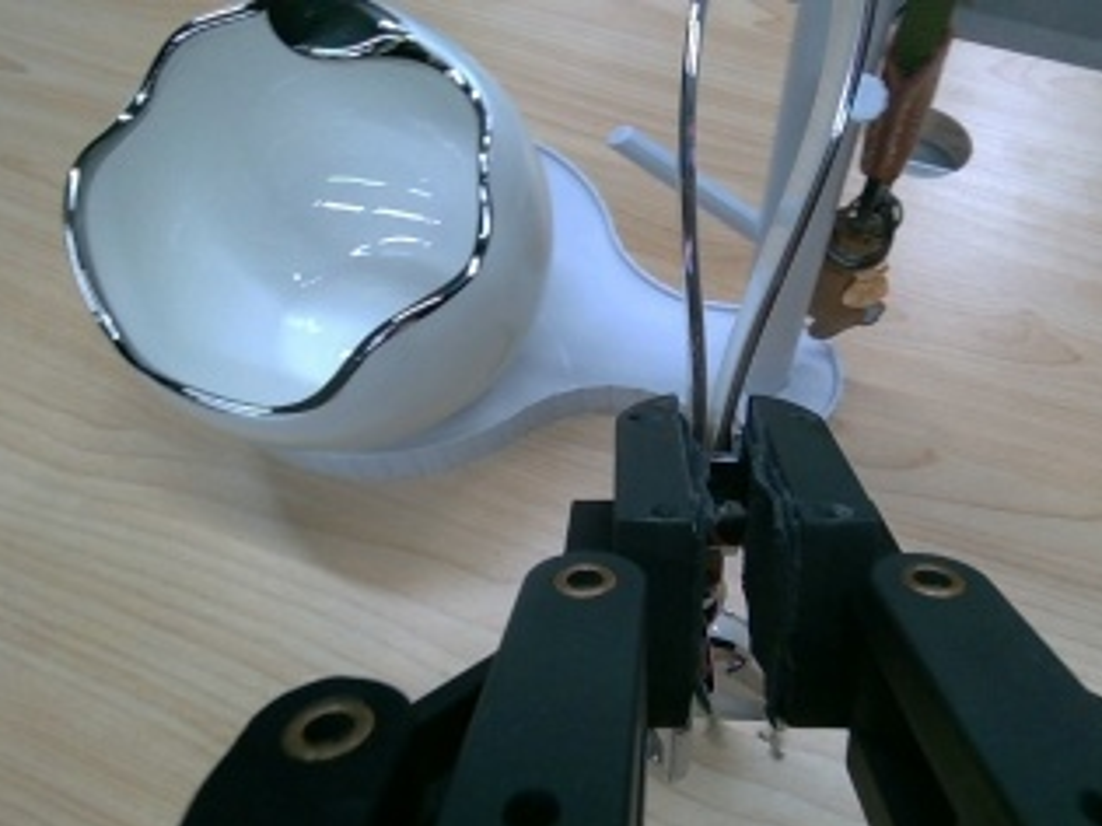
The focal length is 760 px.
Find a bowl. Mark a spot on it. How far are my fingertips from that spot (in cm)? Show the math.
Where the fingertips would meet: at (712, 463), depth ≈ 11.2 cm
Bowl: at (313, 204), depth ≈ 26.5 cm
Forward = object depth − fingertip depth = 26.5 − 11.2 = 15.3 cm
Right of the fingertips ≈ -12.8 cm
Down from the fingertips ≈ -8.2 cm
Straight-line distance = √(forward² + right² + down²) = √(15.3² + (-12.8)² + (-8.2)²) = 21.6 cm
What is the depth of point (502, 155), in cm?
20.3
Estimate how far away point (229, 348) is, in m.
0.257
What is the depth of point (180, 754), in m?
0.220
